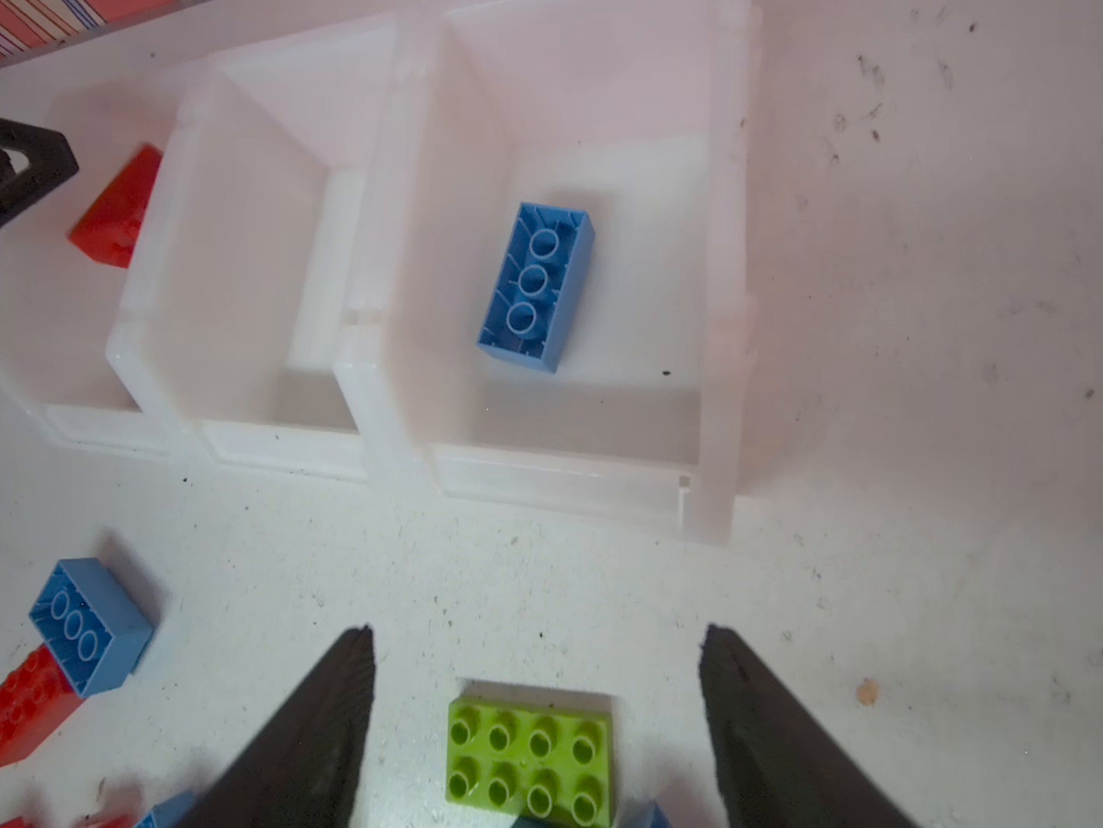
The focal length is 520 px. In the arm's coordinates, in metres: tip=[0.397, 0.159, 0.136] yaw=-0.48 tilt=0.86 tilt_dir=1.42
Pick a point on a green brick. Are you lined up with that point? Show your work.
Green brick: pixel (500, 776)
Where the gripper would land, going straight down: (635, 600)
Error right in the image ≈ -0.051 m
Error up in the image ≈ -0.056 m
Image right, in the arm's axes = (cos(yaw), sin(yaw)) = (cos(-0.48), sin(-0.48)) = (0.887, -0.462)
Image up, in the arm's axes = (-sin(yaw), cos(yaw)) = (0.462, 0.887)
Move = error right · image right + error up · image up = -0.051 · (0.887, -0.462) + (-0.056) · (0.462, 0.887) = (-0.071, -0.026) m
Goal = tip + move = (0.397, 0.159) + (-0.071, -0.026) = (0.326, 0.133) m
Length of the move = √((-0.071)² + (-0.026)²) = 0.076 m
Lined up (within 0.02 m)? 0.076 ≥ 0.02, so no
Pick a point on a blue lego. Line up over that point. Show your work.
Blue lego: pixel (547, 260)
Where the gripper would land, going straight down: (635, 600)
Error right in the image ≈ -0.023 m
Error up in the image ≈ 0.127 m
Image right, in the arm's axes = (cos(yaw), sin(yaw)) = (cos(-0.48), sin(-0.48)) = (0.887, -0.462)
Image up, in the arm's axes = (-sin(yaw), cos(yaw)) = (0.462, 0.887)
Move = error right · image right + error up · image up = -0.023 · (0.887, -0.462) + 0.127 · (0.462, 0.887) = (0.038, 0.123) m
Goal = tip + move = (0.397, 0.159) + (0.038, 0.123) = (0.435, 0.282) m
Length of the move = √(0.038² + 0.123²) = 0.129 m
Lined up already (within 0.02 m)? 0.129 ≥ 0.02, so no
